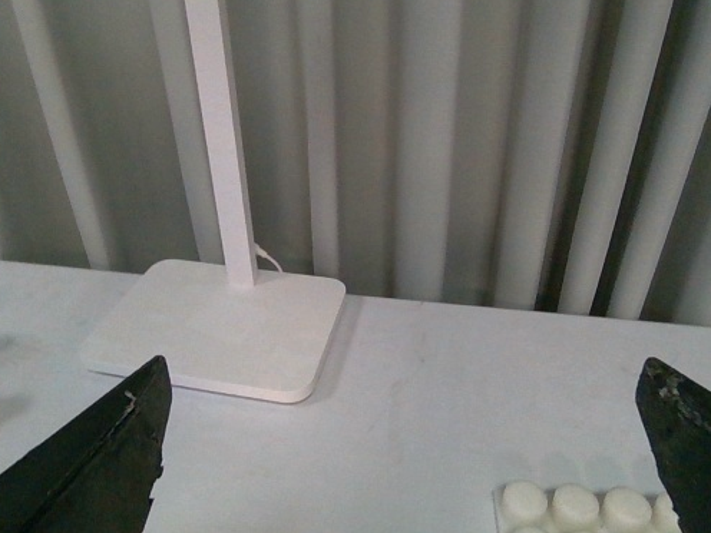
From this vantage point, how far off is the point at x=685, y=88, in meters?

About 0.451 m.

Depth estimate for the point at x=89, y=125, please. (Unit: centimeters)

About 59.8 cm.

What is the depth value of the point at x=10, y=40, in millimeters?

About 554 mm.

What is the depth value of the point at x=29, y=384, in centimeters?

About 46.7 cm.

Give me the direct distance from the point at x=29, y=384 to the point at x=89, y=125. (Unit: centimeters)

About 28.2 cm.

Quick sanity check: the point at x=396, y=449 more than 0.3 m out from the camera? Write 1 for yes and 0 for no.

1

